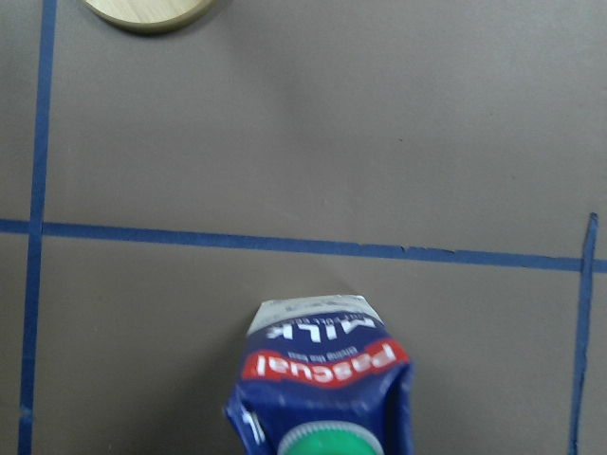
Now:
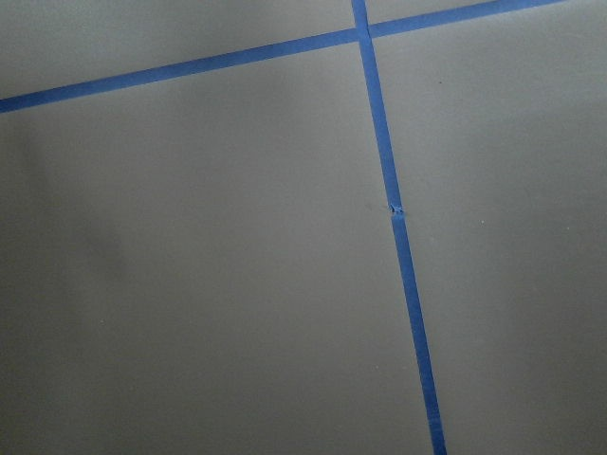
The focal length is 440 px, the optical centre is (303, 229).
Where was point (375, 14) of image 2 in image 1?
[54, 213]
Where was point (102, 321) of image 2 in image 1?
out of view
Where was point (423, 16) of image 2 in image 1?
[100, 228]
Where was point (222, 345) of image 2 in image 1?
out of view
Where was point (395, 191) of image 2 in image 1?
[31, 390]
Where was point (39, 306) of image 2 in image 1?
out of view
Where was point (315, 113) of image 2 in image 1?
out of view
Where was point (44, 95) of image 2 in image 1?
out of view
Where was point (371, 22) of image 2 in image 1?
[48, 220]
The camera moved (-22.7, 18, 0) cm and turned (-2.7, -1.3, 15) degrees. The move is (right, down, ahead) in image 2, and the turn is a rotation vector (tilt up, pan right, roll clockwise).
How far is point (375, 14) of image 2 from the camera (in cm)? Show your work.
Same point in image 1: (54, 213)
Lens distortion: small
Corrected for the turn = (54, 213) rotated by (2.7, 1.3, -15) degrees = (69, 256)
Disparity in x = 69 - 375 = -306 px
Pixels from centre = 69 - 303 = -234 px
Depth = (focal length × move right - pixels from centre × move ahead) / disparity = (440 × (-22.7) - (-234) × 0) / (-306) = (-9988 - 0) / (-306) = -9988 / (-306) = 32.6 cm
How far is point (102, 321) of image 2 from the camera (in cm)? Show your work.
Same point in image 1: out of view, so can't triangulate
Estimated depth ≈ 34.0 cm
